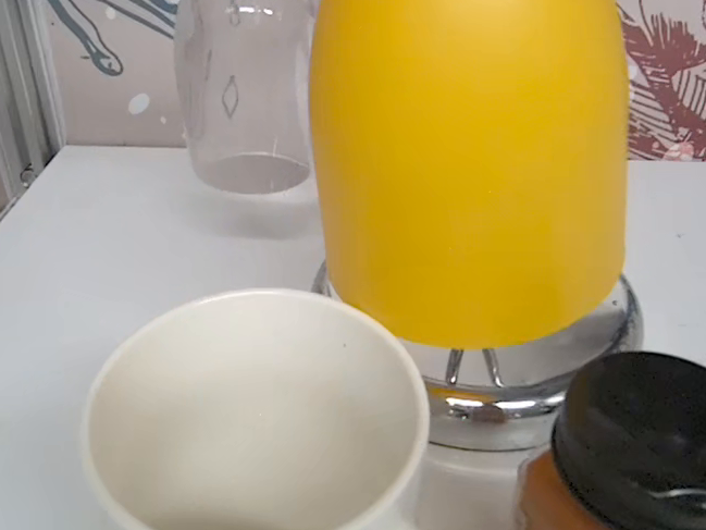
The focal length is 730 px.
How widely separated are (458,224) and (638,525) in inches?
2.67

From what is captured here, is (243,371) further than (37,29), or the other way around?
(37,29)

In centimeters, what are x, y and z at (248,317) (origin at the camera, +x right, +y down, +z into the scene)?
(-3.0, 1.3, 20.2)

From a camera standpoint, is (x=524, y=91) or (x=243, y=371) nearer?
(x=524, y=91)

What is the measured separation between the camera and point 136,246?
410 millimetres

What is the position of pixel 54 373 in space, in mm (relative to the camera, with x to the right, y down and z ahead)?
(-139, 47, 327)

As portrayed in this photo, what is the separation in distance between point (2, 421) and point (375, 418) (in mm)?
192

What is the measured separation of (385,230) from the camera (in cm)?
17.8

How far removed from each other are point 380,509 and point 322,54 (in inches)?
3.75

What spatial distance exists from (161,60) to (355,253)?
0.39 metres

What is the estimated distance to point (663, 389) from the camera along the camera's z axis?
173 mm

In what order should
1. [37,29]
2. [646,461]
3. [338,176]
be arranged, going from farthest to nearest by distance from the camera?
[37,29], [338,176], [646,461]

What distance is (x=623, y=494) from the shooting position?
0.511ft

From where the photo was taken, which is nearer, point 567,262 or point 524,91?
point 524,91

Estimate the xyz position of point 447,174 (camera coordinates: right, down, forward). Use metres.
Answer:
(0.020, -0.019, 0.165)

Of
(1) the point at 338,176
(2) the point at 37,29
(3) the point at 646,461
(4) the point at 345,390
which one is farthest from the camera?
(2) the point at 37,29

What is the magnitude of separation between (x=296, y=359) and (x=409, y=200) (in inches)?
2.35

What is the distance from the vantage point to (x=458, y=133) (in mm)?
160

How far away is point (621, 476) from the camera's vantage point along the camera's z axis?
0.15m

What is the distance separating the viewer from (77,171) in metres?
0.48

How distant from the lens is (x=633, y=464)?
15.7 centimetres

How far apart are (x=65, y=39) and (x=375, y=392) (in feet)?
1.40

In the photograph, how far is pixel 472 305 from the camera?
18.2 centimetres
